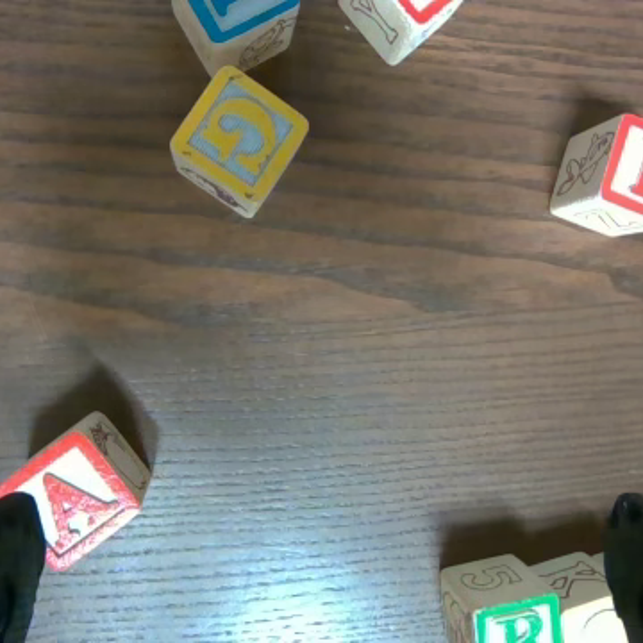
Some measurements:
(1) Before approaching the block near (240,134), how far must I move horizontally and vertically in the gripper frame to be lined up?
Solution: left: 0.022 m / up: 0.047 m
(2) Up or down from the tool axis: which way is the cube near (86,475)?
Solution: down
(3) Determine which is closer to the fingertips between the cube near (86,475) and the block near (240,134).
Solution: the cube
